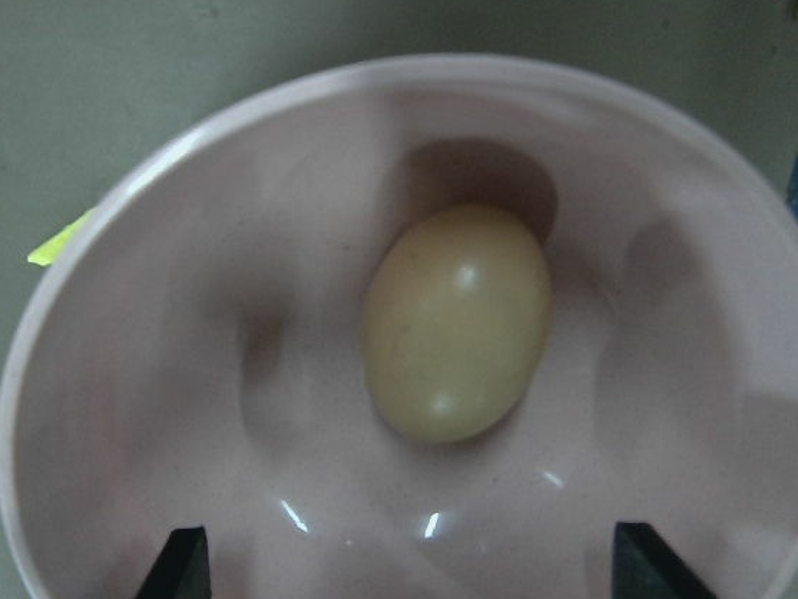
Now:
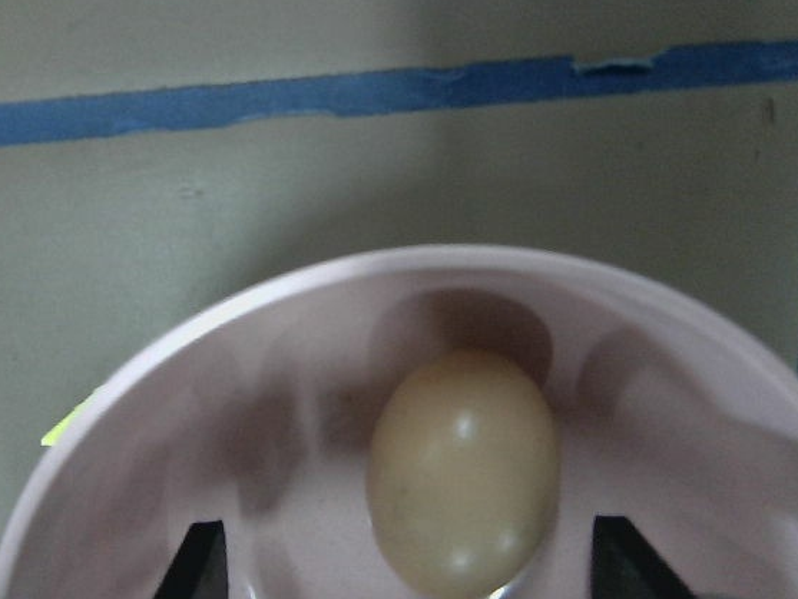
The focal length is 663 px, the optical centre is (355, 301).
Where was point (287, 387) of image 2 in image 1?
[289, 227]
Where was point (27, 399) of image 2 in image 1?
[15, 213]
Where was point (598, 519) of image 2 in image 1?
on the gripper
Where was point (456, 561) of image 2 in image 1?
[445, 403]
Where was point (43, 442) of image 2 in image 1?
[30, 259]
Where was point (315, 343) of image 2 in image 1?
[324, 183]
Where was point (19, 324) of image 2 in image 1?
[11, 132]
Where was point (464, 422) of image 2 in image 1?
[469, 269]
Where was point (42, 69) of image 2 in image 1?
out of view
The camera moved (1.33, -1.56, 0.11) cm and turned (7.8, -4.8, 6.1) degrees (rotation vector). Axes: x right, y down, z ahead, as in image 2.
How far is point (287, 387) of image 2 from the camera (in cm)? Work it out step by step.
Match in image 1: (289, 227)
Lens distortion: small
With the camera's turn undone = (289, 227) rotated by (-7.8, 4.8, -6.1) degrees = (342, 322)
Disparity in y = 322 - 387 = -65 px
Pixels from centre = 322 - 301 = 21 px
Depth = (focal length * move down - pixels from centre * move ahead) / disparity = (663 * (-1.56) - 21 * 0.11) / (-65) = (-1034.28 - 2.31) / (-65) = -1036.59 / (-65) = 15.9 cm
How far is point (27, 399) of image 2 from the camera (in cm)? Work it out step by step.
Match in image 1: (15, 213)
Lens distortion: small
With the camera's turn undone = (15, 213) rotated by (-7.8, 4.8, -6.1) degrees = (82, 337)
Disparity in y = 337 - 399 = -62 px
Pixels from centre = 337 - 301 = 36 px
Depth = (focal length * move down - pixels from centre * move ahead) / disparity = (663 * (-1.56) - 36 * 0.11) / (-62) = (-1034.28 - 3.96) / (-62) = -1038.24 / (-62) = 16.7 cm
